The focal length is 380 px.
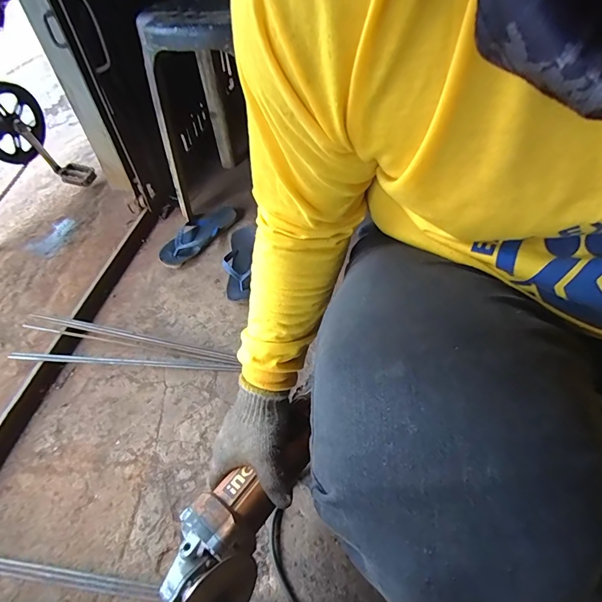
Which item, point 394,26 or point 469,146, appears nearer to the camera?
point 394,26

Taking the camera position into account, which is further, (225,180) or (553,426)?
(225,180)

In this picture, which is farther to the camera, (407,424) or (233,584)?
(233,584)

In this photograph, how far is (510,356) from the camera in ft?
0.56

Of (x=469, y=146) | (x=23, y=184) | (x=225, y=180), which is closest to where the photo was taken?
(x=469, y=146)

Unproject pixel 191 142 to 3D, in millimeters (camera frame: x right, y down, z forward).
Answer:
(-351, -506, 1203)

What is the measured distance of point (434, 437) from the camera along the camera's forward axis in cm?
14.7

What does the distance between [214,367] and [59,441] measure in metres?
0.27

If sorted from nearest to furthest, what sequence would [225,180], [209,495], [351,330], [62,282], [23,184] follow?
1. [351,330]
2. [209,495]
3. [62,282]
4. [225,180]
5. [23,184]

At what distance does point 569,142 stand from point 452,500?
0.541 ft

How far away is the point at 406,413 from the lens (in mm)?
158

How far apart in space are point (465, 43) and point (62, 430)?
737 millimetres

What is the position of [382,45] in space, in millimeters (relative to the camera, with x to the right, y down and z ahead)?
(35, -109, 161)

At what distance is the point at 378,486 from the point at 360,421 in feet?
0.09

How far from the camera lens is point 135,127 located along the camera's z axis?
0.92 metres

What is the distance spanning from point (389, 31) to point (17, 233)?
4.246ft

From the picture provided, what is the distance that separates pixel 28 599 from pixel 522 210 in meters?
0.69

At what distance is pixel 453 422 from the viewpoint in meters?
0.15

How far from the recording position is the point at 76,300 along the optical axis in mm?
841

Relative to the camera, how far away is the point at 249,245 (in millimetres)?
896

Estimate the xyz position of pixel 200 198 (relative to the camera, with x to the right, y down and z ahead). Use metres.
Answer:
(-0.283, -0.289, 1.059)

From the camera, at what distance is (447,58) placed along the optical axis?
6.36 inches

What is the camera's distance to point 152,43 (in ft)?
2.15
